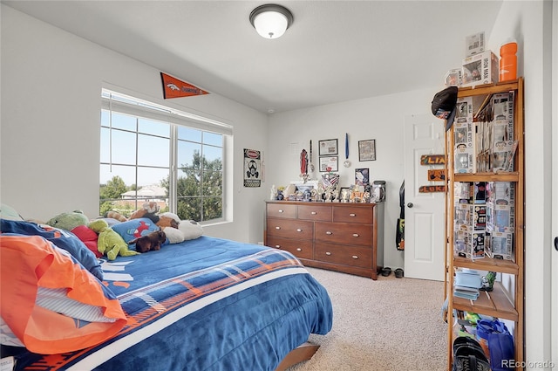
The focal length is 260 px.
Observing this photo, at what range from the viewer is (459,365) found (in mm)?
1324

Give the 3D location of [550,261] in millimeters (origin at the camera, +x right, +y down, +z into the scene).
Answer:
(1204, 336, 1171)

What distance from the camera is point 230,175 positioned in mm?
3963

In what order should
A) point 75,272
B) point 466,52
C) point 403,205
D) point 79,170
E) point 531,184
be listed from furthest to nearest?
point 403,205, point 79,170, point 466,52, point 531,184, point 75,272

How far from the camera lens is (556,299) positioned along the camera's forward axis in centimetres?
112

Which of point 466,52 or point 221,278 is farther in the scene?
point 466,52

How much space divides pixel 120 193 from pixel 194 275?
6.31ft

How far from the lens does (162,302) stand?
1082 mm

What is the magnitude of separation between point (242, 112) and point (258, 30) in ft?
7.10

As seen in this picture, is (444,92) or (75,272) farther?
(444,92)

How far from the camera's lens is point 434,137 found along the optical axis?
3.26 m

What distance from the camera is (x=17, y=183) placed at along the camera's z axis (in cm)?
196

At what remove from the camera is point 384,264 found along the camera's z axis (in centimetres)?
370

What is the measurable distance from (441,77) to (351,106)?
1.19 m

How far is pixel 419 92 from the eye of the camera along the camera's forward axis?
11.4 feet

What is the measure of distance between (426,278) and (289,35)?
123 inches

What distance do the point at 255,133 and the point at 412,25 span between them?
279 centimetres

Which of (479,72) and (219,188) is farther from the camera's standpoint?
(219,188)

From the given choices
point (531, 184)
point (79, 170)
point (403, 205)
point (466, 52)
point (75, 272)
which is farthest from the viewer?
point (403, 205)

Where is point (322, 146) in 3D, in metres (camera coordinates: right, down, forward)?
(0.68, -0.62, 4.17)

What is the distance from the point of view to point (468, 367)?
1.29 m

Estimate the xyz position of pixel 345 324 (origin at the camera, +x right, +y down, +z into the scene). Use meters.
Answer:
(0.55, 1.14, 2.16)

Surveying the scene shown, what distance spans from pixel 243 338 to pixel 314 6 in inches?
83.2
